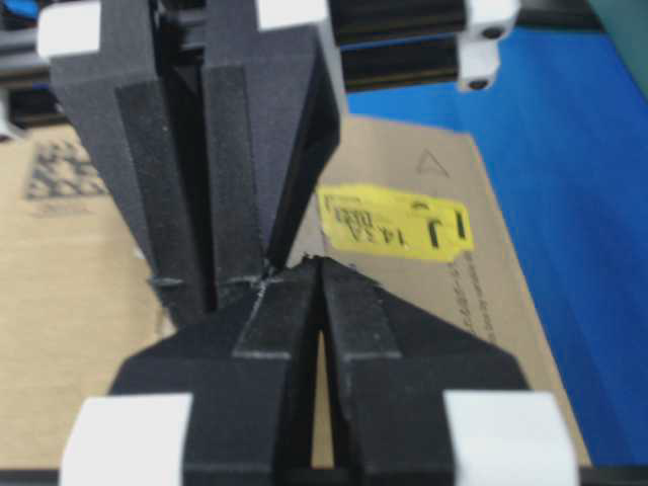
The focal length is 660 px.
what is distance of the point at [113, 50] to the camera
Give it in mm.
143 millimetres.
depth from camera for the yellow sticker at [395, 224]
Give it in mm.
245 millimetres.
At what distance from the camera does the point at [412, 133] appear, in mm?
284 millimetres.
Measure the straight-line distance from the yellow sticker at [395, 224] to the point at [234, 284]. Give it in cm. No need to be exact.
12 centimetres.
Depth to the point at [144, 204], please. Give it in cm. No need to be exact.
14 centimetres.
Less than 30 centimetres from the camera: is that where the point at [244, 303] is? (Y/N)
Y.
